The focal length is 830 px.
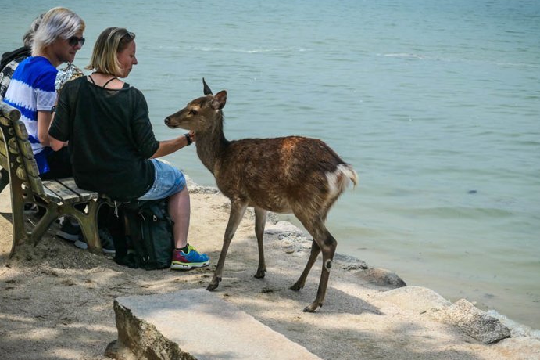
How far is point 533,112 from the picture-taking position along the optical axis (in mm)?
16838

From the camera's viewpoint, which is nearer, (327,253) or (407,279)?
(327,253)

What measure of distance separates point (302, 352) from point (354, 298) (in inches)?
77.7

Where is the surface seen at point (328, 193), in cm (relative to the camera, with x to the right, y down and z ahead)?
(39, 9, 558)

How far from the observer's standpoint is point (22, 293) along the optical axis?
17.7 feet

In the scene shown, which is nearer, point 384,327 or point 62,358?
point 62,358

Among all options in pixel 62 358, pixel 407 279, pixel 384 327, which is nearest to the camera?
pixel 62 358

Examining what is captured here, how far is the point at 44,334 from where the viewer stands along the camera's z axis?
478 centimetres

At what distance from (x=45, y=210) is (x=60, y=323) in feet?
5.96

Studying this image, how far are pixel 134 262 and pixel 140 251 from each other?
0.10 meters

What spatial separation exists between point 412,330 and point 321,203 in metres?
1.04

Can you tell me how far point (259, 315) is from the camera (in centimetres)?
542

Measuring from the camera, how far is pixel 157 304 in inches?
180

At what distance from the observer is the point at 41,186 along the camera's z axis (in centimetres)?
569

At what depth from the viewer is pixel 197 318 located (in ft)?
14.6

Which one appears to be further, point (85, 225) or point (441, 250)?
point (441, 250)

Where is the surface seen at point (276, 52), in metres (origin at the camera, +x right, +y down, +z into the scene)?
(0.19, -3.78, 24.76)

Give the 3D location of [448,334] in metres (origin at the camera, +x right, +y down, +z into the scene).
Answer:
(1.19, 1.03, 5.55)

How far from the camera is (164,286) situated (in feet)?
18.9

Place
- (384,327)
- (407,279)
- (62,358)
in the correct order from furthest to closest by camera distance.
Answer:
(407,279) > (384,327) > (62,358)

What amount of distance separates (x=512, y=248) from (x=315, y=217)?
4056 mm

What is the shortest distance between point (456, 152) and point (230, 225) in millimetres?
7984

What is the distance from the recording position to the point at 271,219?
826 cm
